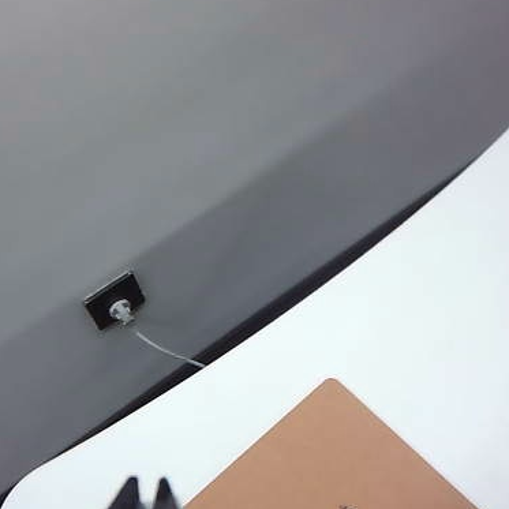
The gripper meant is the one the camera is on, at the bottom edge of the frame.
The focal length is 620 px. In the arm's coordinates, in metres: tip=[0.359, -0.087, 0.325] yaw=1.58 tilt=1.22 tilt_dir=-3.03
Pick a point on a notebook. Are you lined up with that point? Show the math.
Notebook: at (343, 506)
Where the gripper would land if lowered straight down: below the image
Error right in the image ~ 0.014 m
Error up in the image ~ 0.115 m
Image right, in the arm's axes = (cos(yaw), sin(yaw)) = (cos(1.58), sin(1.58)) = (-0.009, 1.000)
Image up, in the arm's axes = (-sin(yaw), cos(yaw)) = (-1.000, -0.009)
Move = error right * image right + error up * image up = 0.014 * (-0.009, 1.000) + 0.115 * (-1.000, -0.009) = (-0.115, 0.013) m
New position = tip + move = (0.359, -0.087) + (-0.115, 0.013) = (0.244, -0.074) m
Length of the move = sqrt((-0.115)**2 + 0.013**2) = 0.116 m
Lined up (within 0.02 m)? 0.116 >= 0.02, so no
